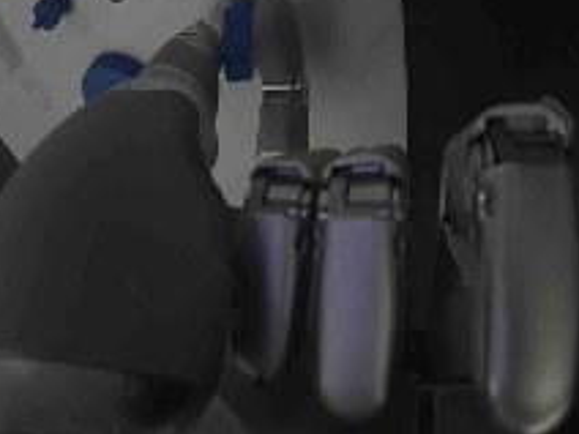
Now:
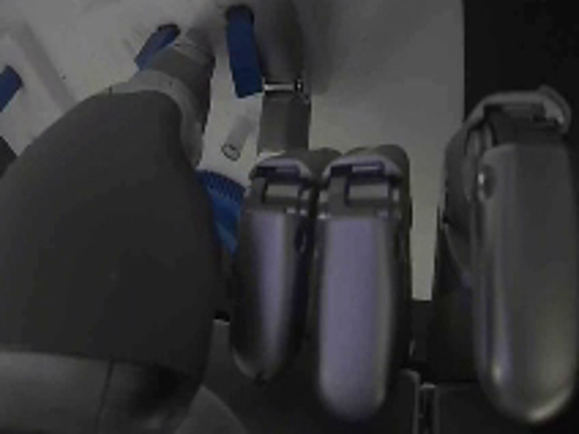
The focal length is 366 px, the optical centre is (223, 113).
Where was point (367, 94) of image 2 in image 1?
out of view
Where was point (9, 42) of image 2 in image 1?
out of view
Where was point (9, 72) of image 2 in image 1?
out of view
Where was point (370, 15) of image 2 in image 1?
out of view
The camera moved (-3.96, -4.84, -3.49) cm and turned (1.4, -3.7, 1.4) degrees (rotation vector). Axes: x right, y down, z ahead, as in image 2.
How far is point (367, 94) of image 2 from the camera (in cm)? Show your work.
In image 1: out of view, so can't triangulate
Estimated depth ~ 14.1 cm
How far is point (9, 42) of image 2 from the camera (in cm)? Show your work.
In image 1: out of view, so can't triangulate
Estimated depth ~ 21.3 cm
